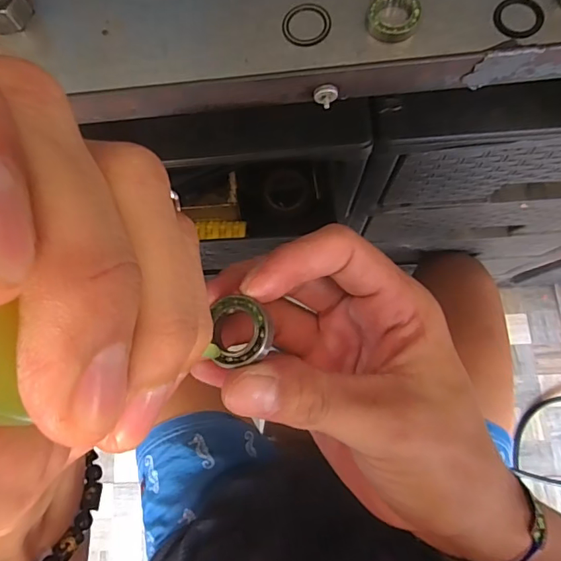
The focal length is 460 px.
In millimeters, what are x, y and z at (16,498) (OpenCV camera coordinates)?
(-55, 45, 94)

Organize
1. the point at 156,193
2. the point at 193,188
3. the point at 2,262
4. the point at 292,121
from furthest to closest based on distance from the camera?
the point at 193,188 → the point at 292,121 → the point at 156,193 → the point at 2,262

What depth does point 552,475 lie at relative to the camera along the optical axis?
1.042 meters

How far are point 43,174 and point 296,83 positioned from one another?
0.646 ft

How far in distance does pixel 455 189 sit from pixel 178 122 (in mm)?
275

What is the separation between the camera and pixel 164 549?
500 millimetres

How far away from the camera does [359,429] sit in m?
0.166

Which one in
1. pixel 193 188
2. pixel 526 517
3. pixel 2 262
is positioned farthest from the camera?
pixel 193 188

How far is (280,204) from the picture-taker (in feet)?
1.589

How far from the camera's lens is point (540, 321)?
1.102 m

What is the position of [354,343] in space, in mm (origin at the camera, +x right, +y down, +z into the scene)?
(32, 27, 212)

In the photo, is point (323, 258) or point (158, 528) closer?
point (323, 258)

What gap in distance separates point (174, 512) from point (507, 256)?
635 millimetres

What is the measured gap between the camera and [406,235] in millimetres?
630

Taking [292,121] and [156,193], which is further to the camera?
[292,121]

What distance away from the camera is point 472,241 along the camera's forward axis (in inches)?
26.89

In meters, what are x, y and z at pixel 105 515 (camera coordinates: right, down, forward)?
(-0.392, 0.517, 1.019)

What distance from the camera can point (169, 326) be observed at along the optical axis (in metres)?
0.084

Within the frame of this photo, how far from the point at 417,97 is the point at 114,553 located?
1100 mm

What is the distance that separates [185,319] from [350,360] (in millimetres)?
139

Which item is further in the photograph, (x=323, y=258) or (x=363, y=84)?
(x=363, y=84)

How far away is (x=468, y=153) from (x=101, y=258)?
38.2cm

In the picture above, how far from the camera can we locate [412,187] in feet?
1.494
